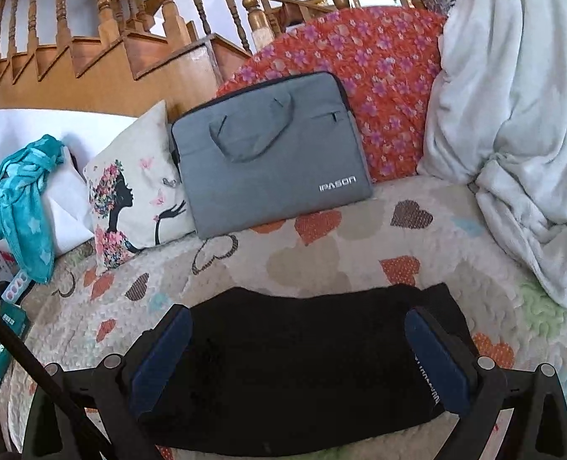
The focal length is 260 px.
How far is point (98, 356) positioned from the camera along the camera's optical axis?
1.138 ft

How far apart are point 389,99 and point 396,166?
0.537 ft

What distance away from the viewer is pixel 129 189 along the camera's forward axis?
0.546m

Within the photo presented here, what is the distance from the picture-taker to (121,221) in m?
0.553

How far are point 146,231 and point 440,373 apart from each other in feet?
2.050

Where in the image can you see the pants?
(303,366)

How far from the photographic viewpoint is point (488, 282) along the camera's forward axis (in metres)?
0.242

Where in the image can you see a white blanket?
(533, 120)

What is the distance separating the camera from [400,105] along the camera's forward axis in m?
0.482

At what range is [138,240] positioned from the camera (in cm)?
56.3

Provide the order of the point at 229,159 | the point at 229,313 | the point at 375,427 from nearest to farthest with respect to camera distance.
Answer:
the point at 375,427, the point at 229,313, the point at 229,159

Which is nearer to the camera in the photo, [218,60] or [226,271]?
[226,271]

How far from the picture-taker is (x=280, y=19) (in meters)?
1.541

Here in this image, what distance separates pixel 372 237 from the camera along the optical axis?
1.276 feet

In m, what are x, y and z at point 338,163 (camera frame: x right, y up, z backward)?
(0.105, 0.128, -0.477)

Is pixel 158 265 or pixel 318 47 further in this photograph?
pixel 158 265

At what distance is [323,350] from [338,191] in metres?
0.314

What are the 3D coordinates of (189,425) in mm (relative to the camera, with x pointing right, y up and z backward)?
(-102, -204, -200)

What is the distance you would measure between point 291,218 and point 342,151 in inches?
6.50
